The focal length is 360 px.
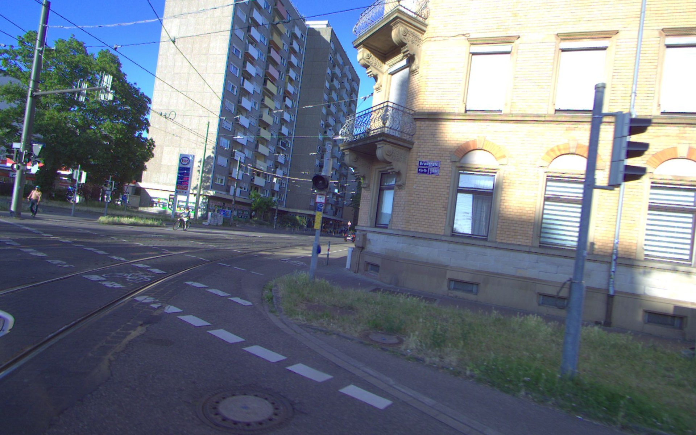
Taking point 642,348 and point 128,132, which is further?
point 128,132

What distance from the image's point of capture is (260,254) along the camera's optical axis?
16329 mm

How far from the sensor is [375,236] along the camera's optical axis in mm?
12148

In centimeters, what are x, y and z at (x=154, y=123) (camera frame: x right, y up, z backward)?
(-3043, 1559, -5591)

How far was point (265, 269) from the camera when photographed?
11.7 m

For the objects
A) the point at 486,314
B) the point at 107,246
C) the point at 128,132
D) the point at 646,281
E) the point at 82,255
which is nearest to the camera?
the point at 486,314

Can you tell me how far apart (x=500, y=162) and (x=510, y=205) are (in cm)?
120

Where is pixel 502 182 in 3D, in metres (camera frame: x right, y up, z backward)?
(4.30, 1.21, -10.04)

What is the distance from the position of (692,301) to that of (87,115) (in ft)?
141

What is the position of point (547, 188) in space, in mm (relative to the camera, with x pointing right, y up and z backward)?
(5508, 1039, -9943)

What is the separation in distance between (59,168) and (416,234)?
3956cm

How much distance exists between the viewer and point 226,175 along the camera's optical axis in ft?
185

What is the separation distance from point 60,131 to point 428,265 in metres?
33.2

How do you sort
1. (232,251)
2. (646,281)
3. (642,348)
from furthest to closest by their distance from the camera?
1. (232,251)
2. (646,281)
3. (642,348)

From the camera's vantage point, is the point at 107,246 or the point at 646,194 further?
the point at 107,246

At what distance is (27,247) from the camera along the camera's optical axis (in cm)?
961

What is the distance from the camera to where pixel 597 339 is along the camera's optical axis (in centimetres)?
670

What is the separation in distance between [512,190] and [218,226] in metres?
36.9

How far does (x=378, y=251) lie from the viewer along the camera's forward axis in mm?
11922

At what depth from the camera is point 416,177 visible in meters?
10.9

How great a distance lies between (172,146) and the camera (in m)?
54.8

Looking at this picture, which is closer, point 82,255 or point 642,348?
point 642,348

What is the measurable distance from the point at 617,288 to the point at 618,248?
100 cm
